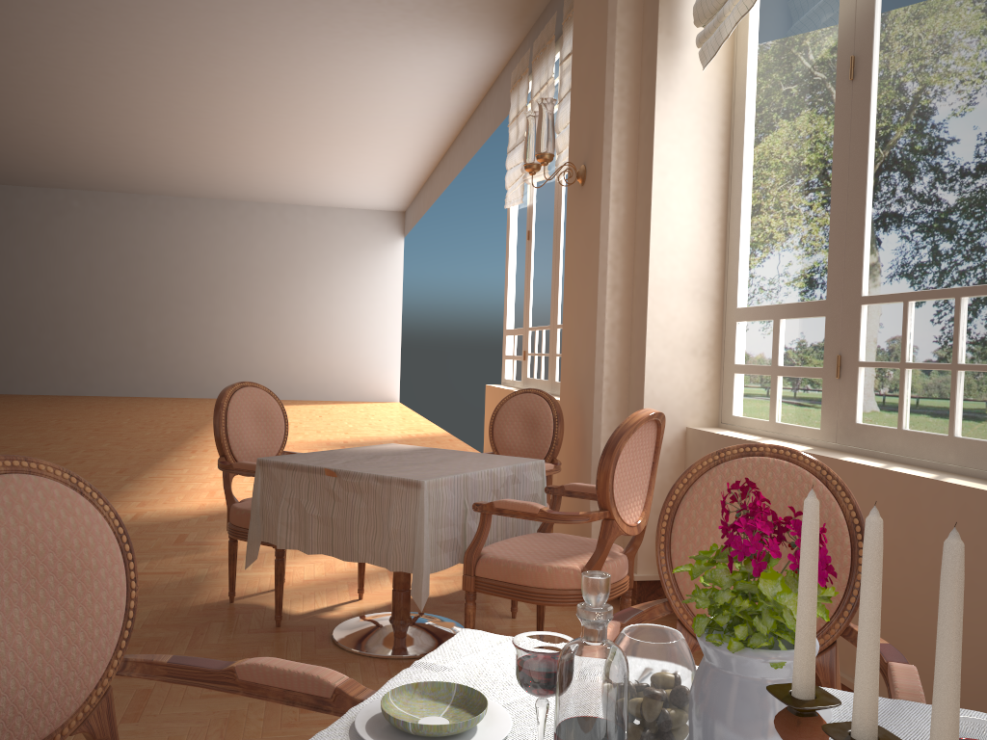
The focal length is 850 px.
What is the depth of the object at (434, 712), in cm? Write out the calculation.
Opposite edges: (381, 707), (487, 707)
Physical span ≈ 11.6 cm
Apparent span = 487 - 381 = 106 px
Depth = focal length × physical span / apparent span = 850 × 11.6 / 106 = 93.0 cm
